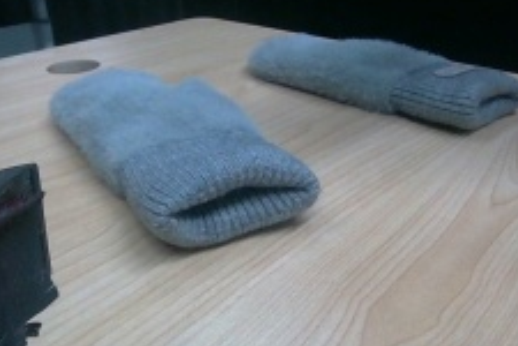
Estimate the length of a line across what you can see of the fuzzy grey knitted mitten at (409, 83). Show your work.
Actual size ≈ 20.6 cm
Opposite edges: (260, 46), (514, 109)
Size in pixels = √((514 − 260)² + (109 − 46)²) = 262 px
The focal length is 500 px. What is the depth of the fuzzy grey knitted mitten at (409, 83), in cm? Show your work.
Depth = focal length × actual size / size in pixels = 500 × 20.6 / 262 = 39.3 cm
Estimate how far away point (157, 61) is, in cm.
49.8
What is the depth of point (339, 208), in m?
0.251
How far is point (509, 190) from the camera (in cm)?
26.5
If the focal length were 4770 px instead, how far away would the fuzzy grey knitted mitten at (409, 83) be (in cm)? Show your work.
Depth = focal length × actual size / size in pixels = 4770 × 20.6 / 262 = 375.0 cm
